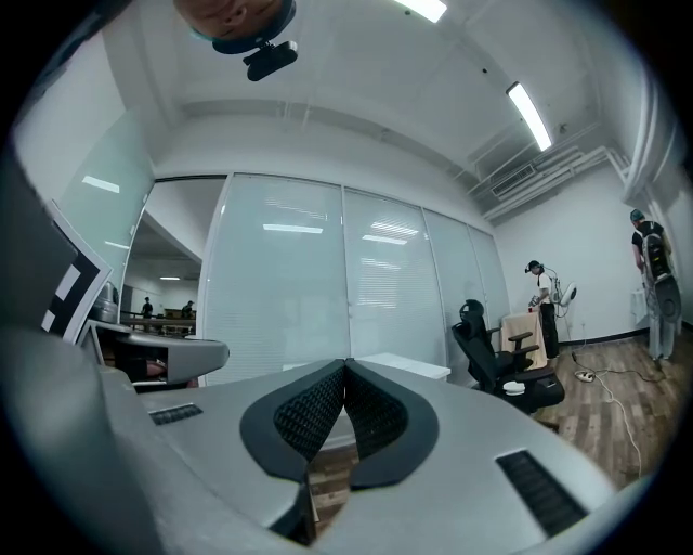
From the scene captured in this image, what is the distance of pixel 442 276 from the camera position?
1742 mm

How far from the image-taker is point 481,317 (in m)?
1.111

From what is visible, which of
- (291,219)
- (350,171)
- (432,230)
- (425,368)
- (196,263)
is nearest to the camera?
(425,368)

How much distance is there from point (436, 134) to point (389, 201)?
1457mm

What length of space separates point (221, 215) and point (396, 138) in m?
2.607

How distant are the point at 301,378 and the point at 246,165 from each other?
187.9 cm

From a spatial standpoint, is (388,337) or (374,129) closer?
(388,337)

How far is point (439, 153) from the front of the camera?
203.3cm

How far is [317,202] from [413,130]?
71.69 inches

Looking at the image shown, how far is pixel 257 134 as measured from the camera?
1.366 m

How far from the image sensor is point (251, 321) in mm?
1015

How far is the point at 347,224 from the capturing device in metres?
1.469

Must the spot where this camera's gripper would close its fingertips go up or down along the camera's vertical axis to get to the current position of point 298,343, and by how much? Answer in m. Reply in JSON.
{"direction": "down", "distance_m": 0.428}

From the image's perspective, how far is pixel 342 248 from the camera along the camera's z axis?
4.556 feet

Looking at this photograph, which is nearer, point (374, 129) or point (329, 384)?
point (329, 384)

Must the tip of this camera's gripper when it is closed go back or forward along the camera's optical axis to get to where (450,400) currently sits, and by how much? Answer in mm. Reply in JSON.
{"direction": "back", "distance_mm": 51}

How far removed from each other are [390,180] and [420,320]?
1703mm

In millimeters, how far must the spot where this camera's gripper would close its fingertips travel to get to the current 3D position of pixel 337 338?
1167

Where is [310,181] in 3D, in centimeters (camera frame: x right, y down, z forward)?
(-35.8, -92.3, 144.5)

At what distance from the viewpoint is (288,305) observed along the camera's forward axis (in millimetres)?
1130

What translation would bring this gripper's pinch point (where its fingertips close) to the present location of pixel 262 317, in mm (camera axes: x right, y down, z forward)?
(-583, 236, 941)

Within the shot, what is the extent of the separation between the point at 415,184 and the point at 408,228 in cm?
85.6

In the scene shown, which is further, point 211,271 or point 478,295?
point 478,295

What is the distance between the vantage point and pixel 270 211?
124.3 cm

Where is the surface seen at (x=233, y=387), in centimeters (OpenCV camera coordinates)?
(-5.8, 5.7, 6.3)

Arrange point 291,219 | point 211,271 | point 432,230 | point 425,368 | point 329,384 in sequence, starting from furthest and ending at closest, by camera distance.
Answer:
1. point 432,230
2. point 291,219
3. point 211,271
4. point 425,368
5. point 329,384

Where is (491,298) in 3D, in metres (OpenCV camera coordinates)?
(2.301, 0.364, 2.085)
